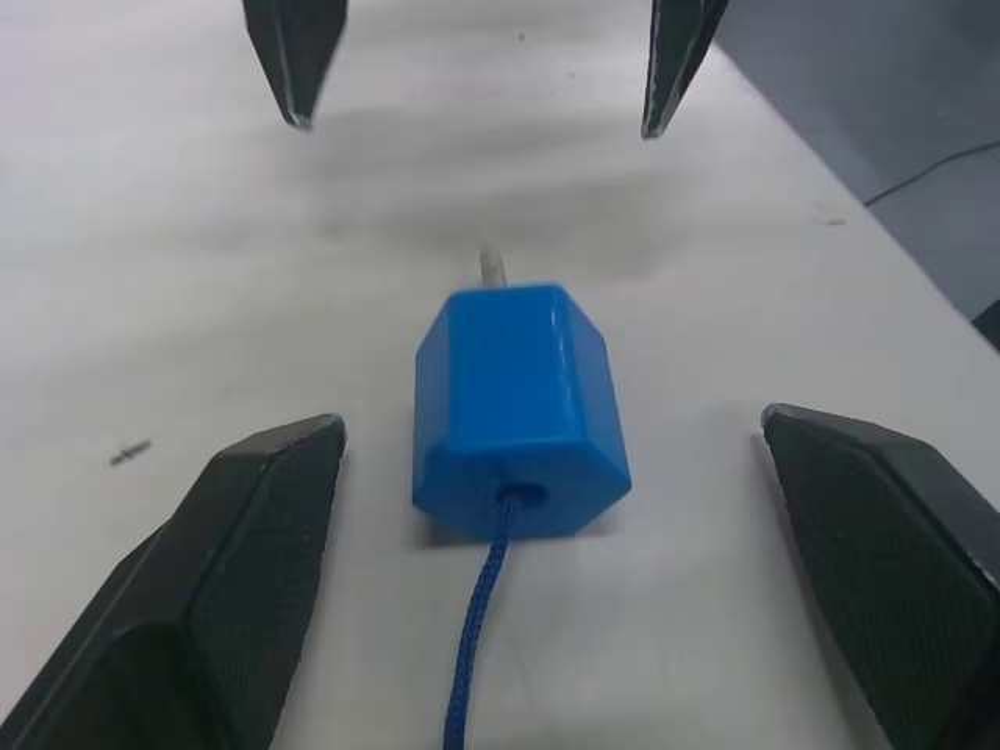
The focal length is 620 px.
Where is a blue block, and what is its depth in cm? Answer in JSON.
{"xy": [516, 410], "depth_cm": 8.2}
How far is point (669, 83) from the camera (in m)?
0.111
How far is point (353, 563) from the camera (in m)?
0.098
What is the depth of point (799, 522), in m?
0.089
